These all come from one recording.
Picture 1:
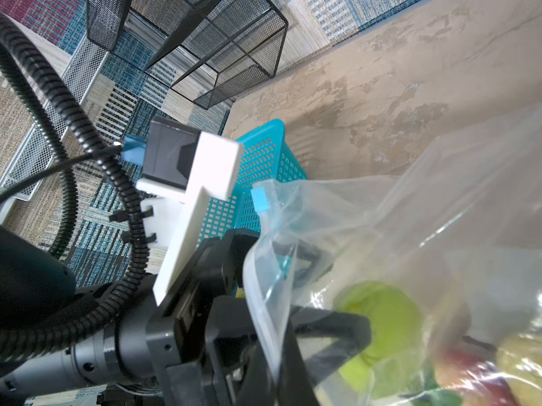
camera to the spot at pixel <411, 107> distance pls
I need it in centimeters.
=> Roughly 30.2 cm
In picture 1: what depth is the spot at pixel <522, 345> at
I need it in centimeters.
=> Roughly 15.4 cm
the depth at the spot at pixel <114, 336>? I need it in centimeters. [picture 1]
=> Roughly 12.3 cm
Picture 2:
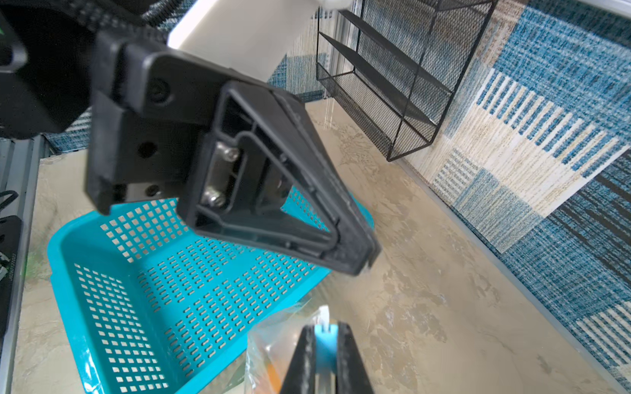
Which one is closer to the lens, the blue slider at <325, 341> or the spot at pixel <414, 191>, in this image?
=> The blue slider at <325, 341>
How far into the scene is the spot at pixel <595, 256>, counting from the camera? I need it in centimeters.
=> Roughly 37.6 cm
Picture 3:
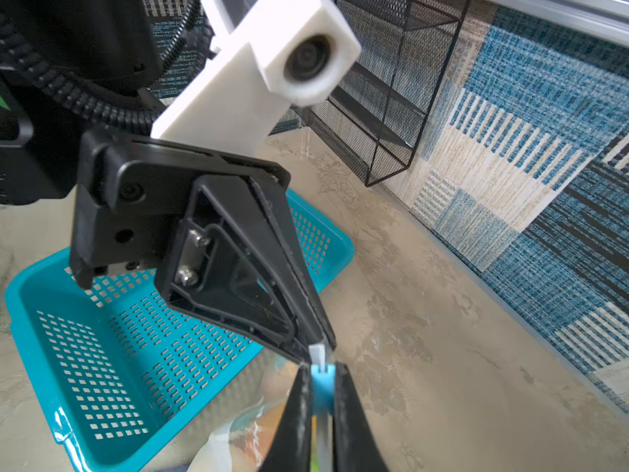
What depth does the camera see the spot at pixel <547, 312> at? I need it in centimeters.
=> Roughly 45.5 cm
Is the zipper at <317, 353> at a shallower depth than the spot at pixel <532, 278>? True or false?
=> True
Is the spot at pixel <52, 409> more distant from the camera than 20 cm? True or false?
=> True
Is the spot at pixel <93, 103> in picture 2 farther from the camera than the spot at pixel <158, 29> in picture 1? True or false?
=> False
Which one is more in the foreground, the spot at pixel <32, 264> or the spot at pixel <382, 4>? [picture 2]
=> The spot at pixel <32, 264>
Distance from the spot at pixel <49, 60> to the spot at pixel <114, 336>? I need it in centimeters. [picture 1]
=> Roughly 73.4 cm
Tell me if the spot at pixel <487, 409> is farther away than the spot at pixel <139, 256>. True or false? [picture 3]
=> True
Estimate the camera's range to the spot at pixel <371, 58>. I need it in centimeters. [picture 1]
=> Roughly 38.3 cm
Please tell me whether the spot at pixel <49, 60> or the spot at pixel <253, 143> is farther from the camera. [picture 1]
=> The spot at pixel <49, 60>
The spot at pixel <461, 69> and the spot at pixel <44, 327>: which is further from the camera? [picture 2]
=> The spot at pixel <461, 69>
